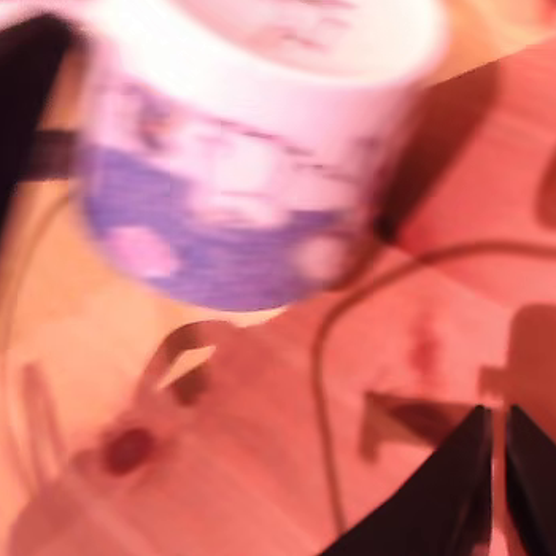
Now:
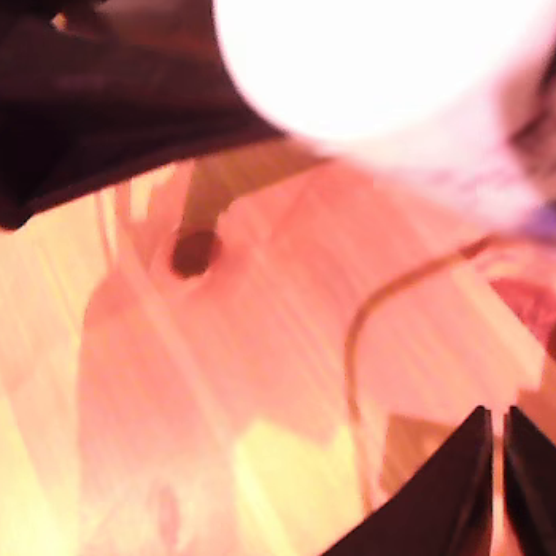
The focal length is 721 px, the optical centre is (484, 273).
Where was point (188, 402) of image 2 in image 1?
out of view
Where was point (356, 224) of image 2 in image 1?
[270, 392]
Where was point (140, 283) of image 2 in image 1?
[82, 492]
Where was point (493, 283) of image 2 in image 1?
[392, 413]
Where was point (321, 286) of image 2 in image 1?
[251, 452]
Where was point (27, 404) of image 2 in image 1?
out of view
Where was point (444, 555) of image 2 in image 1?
on the gripper
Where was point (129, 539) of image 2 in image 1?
out of view
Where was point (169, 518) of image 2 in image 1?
out of view
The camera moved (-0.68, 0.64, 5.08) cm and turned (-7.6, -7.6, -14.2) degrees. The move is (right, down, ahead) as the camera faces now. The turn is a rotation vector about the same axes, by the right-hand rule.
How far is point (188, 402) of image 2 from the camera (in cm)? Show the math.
Match in image 1: out of view, so can't triangulate
Estimated depth ≈ 23.7 cm
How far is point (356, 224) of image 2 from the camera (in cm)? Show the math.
Match in image 1: (270, 392)
Lens distortion: small
With the camera's turn undone = (270, 392) rotated by (7.6, 7.6, 14.2) degrees = (361, 252)
Shift in y = 252 - 224 = 28 px
Pixels from centre = 252 - 273 = -21 px
Depth = (focal length × move down - pixels from centre × move ahead) / shift = (721 × 0.64 - (-21) × 5.08) / 28 = (461.44 - (-106.68)) / 28 = 568.12 / 28 = 20.3 cm
